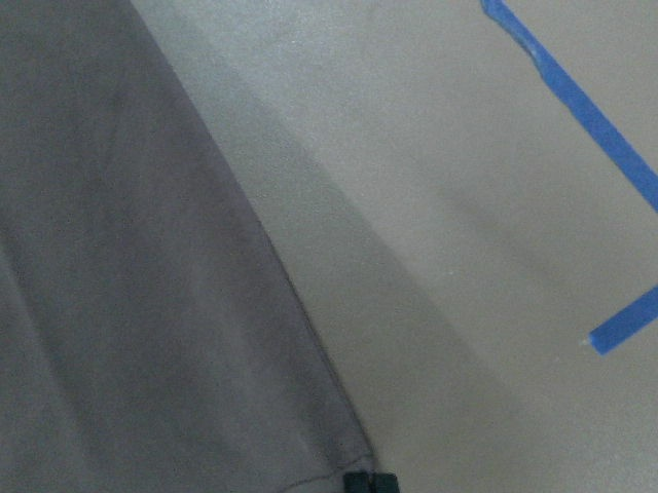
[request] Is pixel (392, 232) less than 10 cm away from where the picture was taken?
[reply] no
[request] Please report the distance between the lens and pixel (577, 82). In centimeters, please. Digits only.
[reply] 20.7
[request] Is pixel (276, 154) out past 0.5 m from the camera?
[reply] no
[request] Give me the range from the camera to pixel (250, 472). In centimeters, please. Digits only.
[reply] 19.2
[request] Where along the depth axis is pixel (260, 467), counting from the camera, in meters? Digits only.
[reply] 0.192
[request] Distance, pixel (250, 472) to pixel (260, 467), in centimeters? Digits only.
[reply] 0.5
